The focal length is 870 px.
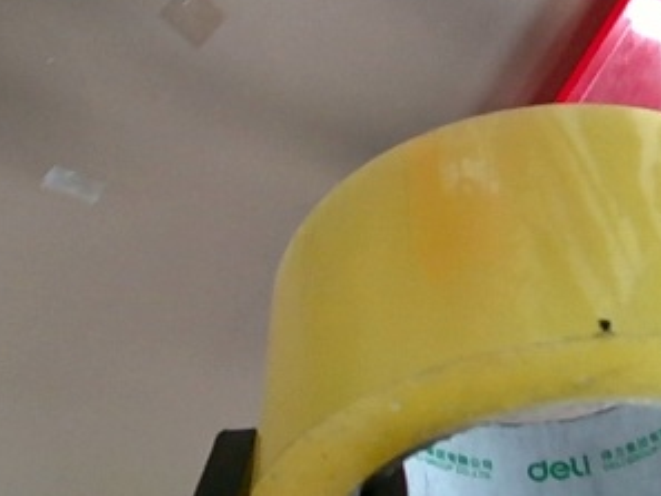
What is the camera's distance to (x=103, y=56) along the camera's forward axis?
439 mm

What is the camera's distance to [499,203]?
0.411 feet

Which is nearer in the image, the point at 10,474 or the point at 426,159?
the point at 426,159

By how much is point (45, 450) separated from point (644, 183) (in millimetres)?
526

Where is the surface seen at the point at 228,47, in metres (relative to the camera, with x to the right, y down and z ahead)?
(-0.056, -0.110, 0.466)

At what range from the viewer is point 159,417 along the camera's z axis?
0.604m

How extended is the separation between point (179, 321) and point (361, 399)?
1.503 feet

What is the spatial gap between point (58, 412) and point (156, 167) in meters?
0.180

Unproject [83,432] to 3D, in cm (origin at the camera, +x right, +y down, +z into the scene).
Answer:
(-16.0, 11.9, 58.3)

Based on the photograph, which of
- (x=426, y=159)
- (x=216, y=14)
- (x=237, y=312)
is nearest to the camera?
(x=426, y=159)

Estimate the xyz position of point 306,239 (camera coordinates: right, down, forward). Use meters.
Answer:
(-0.004, -0.002, 0.157)

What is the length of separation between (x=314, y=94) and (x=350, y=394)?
0.406m

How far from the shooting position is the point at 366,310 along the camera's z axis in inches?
4.99

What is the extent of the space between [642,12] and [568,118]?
0.508 metres

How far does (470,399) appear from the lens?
0.378 ft

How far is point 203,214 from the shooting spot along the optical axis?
0.525 metres

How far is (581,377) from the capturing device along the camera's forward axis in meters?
0.111

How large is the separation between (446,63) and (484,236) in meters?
0.436

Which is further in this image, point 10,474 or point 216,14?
point 10,474

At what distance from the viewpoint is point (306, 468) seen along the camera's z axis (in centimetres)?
12.9

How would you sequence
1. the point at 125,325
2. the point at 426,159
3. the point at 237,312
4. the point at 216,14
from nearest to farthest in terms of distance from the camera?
the point at 426,159 → the point at 216,14 → the point at 125,325 → the point at 237,312

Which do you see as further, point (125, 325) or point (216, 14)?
point (125, 325)

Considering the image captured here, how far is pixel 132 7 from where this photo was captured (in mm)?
430
